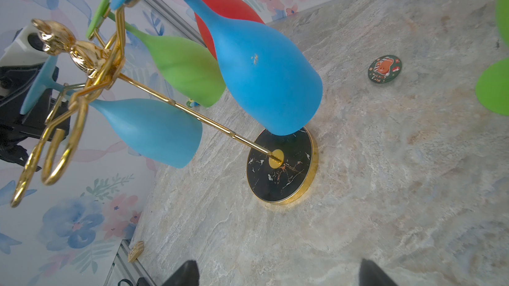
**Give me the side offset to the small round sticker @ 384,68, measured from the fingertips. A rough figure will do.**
right by 18 cm

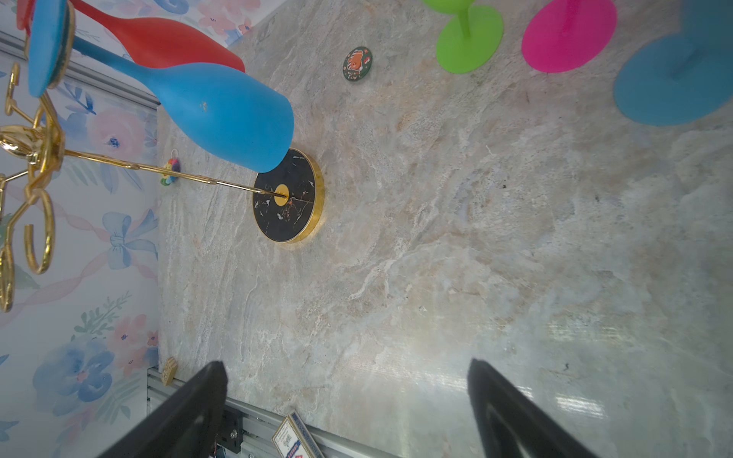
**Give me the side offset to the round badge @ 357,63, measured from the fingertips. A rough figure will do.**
right by 2 cm

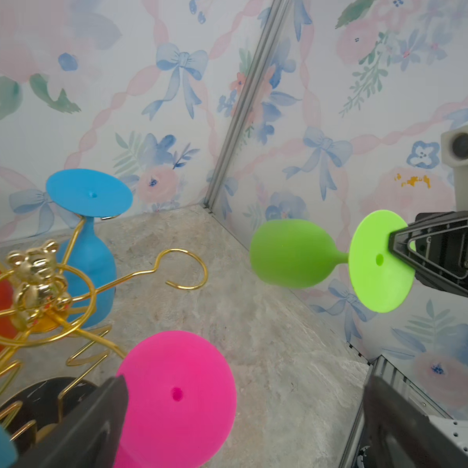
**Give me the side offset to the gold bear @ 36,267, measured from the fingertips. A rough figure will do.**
left by 13 cm

